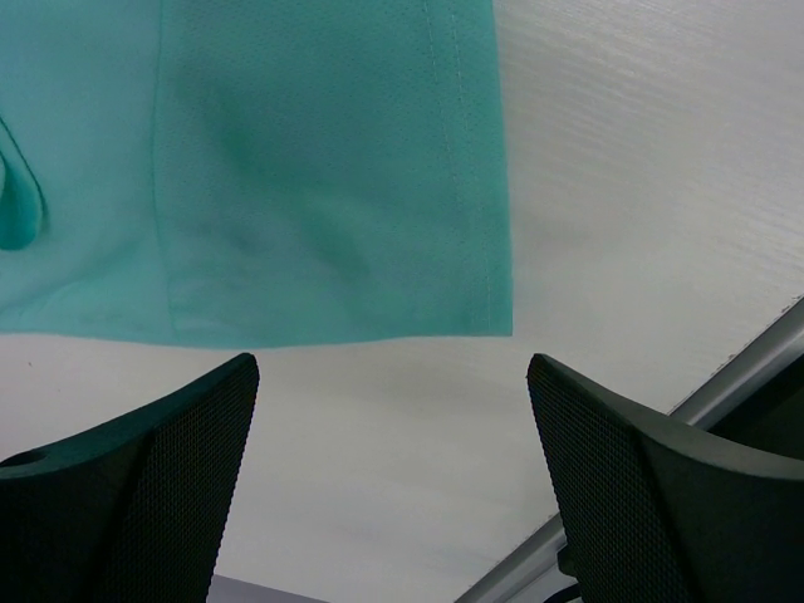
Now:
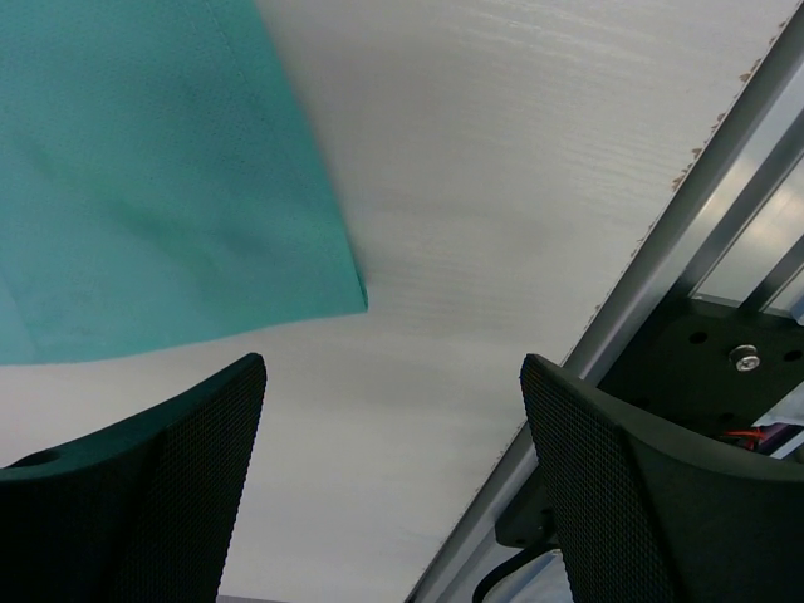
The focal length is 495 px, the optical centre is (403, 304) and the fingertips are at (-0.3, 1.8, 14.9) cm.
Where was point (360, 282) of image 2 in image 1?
[510, 305]
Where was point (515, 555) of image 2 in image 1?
[576, 584]
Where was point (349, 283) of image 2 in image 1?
[501, 305]
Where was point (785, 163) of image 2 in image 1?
out of view
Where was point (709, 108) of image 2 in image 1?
out of view
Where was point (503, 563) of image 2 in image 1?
[563, 589]
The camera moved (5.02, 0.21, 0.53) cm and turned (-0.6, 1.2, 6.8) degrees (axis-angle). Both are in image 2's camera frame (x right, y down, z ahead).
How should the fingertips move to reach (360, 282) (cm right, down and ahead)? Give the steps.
Same point in image 1: (510, 305)
Lens distortion: small
Without the rotation = (510, 305) rotated by (0.6, -1.2, -6.8) degrees = (498, 288)
Shift in x = 498 - 360 = 138 px
Pixels from centre = 498 - 403 = 95 px
Depth = (focal length × move right - pixels from centre × move ahead) / shift = (495 × 5.02 - 95 × 0.53) / 138 = (2484.9 - 50.35) / 138 = 2434.55 / 138 = 17.6 cm
Right of the camera = (x - centre x) × depth / focal length = (360 - 403) × 17.6 / 495 = -1.5 cm
Down from the camera = (y - centre y) × depth / focal length = (282 - 304) × 17.6 / 495 = -0.8 cm
From the fingertips = (right, down, depth) - fingertips = (-1.5, -0.8, 17.6) - (-0.3, 1.8, 14.9) = (-1.2, -2.6, 2.7) cm
Between the fingers? no
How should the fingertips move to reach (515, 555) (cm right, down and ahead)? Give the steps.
Same point in image 1: (576, 584)
Lens distortion: small
Without the rotation = (576, 584) rotated by (0.6, -1.2, -6.8) degrees = (595, 554)
Shift in x = 595 - 515 = 80 px
Pixels from centre = 595 - 403 = 192 px
Depth = (focal length × move right - pixels from centre × move ahead) / shift = (495 × 5.02 - 192 × 0.53) / 80 = (2484.9 - 101.76) / 80 = 2383.14 / 80 = 29.8 cm
Right of the camera ≈ 6.8 cm
Down from the camera ≈ 15.3 cm
From the fingertips = (right, down, depth) - fingertips = (6.8, 15.3, 29.8) - (-0.3, 1.8, 14.9) = (7.1, 13.5, 14.9) cm
Between the fingers? no
